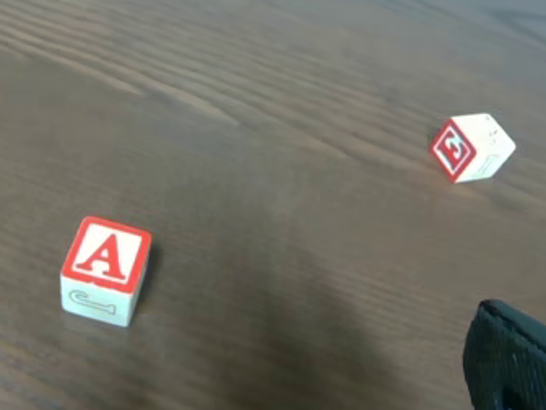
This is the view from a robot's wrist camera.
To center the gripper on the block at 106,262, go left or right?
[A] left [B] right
A
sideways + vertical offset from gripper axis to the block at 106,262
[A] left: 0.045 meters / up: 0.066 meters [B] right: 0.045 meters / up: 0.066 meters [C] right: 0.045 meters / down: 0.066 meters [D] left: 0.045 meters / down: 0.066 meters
D
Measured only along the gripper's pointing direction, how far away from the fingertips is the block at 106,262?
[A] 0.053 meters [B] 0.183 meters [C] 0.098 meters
C
